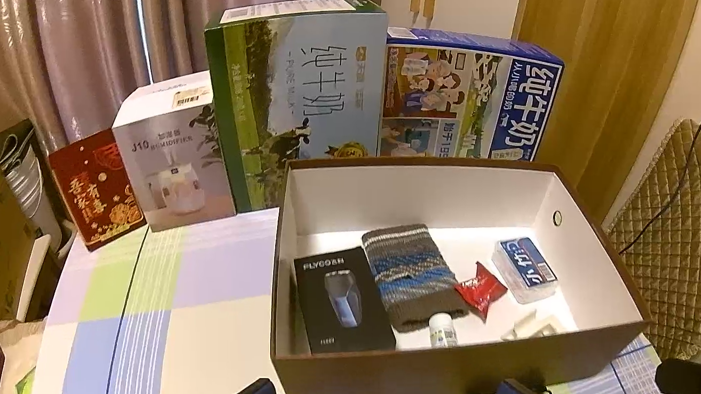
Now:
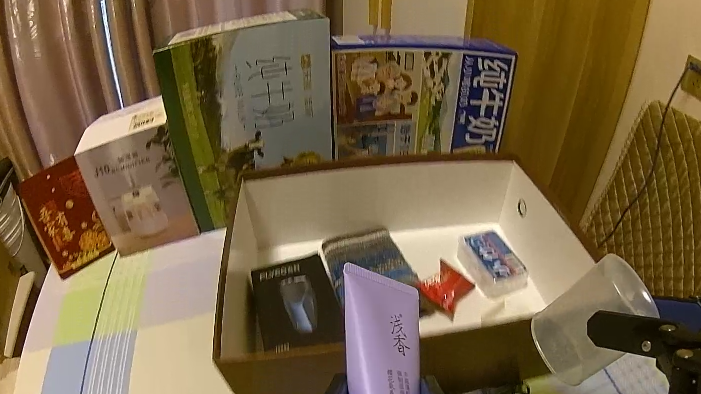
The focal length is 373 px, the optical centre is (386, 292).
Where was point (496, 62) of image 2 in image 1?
[543, 70]
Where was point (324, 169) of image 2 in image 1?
[371, 164]
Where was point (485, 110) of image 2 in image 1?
[527, 115]
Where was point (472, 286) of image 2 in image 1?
[505, 290]
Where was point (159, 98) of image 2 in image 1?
[202, 76]
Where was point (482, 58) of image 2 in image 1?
[530, 65]
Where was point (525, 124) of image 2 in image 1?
[560, 129]
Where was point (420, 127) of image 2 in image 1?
[463, 126]
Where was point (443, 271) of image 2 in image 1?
[479, 274]
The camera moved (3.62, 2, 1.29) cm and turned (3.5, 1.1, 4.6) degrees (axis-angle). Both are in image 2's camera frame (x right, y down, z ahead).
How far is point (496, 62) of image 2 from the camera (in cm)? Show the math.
Same point in image 1: (543, 70)
Lens distortion: too large to triangulate
Estimated depth ≈ 45.7 cm
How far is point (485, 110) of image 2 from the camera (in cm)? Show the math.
Same point in image 1: (527, 115)
Lens distortion: too large to triangulate
Estimated depth ≈ 51.6 cm
